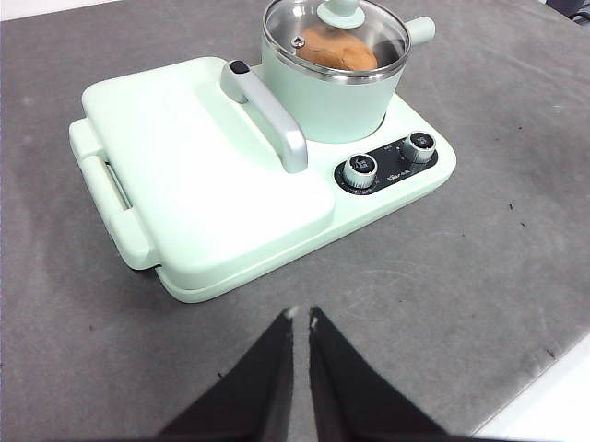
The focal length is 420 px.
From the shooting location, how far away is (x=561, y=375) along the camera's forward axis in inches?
15.78

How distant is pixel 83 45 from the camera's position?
1.988 ft

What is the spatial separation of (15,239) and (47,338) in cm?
11.5

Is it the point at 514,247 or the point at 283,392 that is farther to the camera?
the point at 514,247

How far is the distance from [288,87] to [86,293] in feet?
0.92

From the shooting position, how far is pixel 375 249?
462mm

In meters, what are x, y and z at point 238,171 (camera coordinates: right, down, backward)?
(-0.059, -0.046, -0.385)

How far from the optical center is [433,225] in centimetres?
49.1

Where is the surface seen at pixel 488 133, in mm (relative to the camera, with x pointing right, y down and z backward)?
(266, -125, -601)

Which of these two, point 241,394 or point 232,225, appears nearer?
point 241,394

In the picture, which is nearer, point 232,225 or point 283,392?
point 283,392

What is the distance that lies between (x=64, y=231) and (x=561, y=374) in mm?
509

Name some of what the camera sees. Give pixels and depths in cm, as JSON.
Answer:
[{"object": "potato", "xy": [338, 48], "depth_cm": 43.2}]

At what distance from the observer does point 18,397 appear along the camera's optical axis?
337 mm

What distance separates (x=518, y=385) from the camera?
15.37 inches

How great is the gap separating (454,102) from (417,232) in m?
0.26

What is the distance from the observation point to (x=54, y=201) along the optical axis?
1.468ft

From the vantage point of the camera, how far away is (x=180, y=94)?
439 mm
